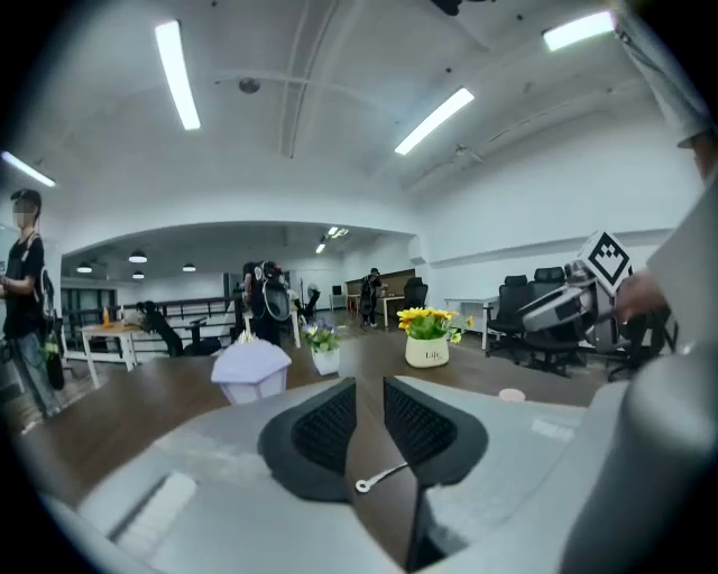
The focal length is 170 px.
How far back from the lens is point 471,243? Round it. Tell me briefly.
From the lens, point 471,243 is about 2.5 meters away.

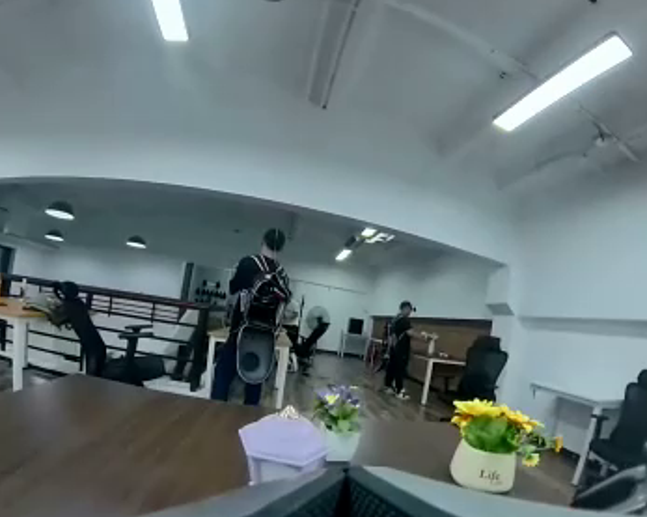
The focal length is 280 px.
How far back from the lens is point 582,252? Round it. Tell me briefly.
From the lens, point 582,252 is about 2.3 meters away.

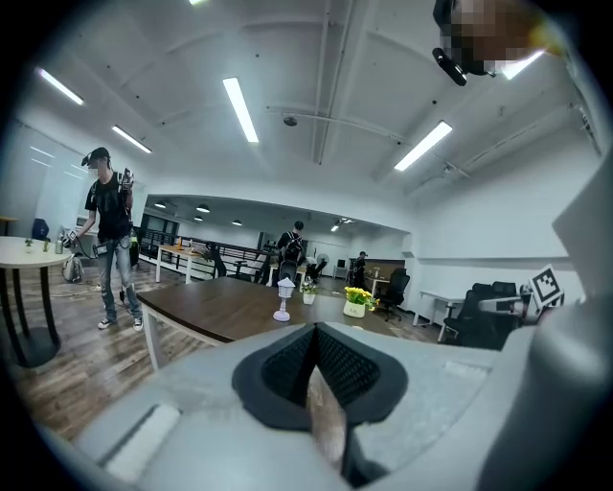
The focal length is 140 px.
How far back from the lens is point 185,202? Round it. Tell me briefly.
From the lens, point 185,202 is about 4.4 meters away.

